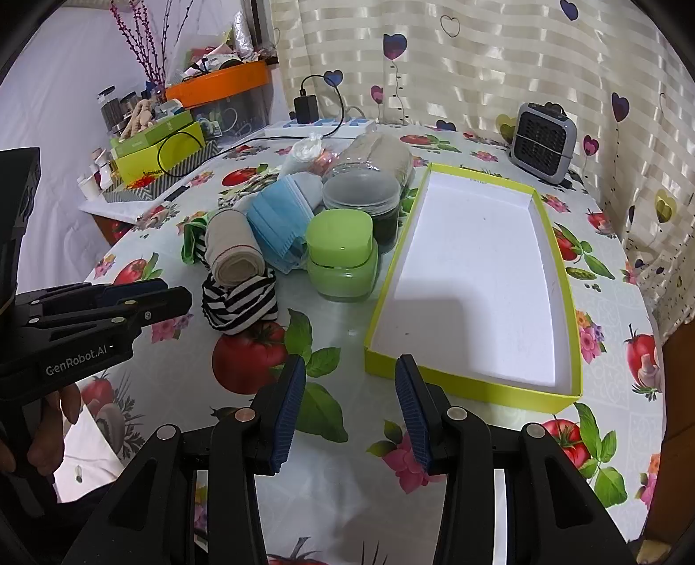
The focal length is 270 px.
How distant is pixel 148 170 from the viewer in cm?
49.3

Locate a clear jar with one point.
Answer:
(363, 192)

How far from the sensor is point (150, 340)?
21.1 cm

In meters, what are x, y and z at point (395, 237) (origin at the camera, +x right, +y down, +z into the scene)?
(0.047, -0.044, 0.261)

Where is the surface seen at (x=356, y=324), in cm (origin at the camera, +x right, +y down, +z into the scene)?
(0.7, 3.2, 21.0)

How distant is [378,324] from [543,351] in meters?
0.14

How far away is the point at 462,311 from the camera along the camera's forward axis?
0.21 metres

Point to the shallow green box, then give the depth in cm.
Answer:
(464, 386), 14.8 cm

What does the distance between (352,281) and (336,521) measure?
16.5cm

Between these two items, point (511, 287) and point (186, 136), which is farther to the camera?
point (186, 136)

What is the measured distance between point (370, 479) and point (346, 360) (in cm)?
8.6

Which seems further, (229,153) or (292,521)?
(229,153)

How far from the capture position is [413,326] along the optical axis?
7.93 inches

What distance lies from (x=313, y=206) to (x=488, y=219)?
0.662ft

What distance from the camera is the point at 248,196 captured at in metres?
0.29

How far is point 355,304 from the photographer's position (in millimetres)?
222

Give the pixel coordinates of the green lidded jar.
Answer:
(343, 258)

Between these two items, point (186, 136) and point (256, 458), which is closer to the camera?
point (256, 458)

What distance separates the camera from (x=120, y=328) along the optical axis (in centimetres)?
8.8

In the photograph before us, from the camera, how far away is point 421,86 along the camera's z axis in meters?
0.47
